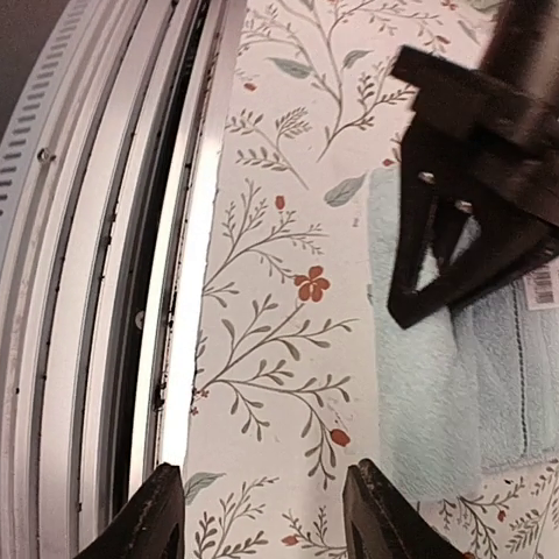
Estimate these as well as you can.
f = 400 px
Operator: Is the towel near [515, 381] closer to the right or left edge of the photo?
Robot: right
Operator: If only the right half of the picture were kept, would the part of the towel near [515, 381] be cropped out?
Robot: no
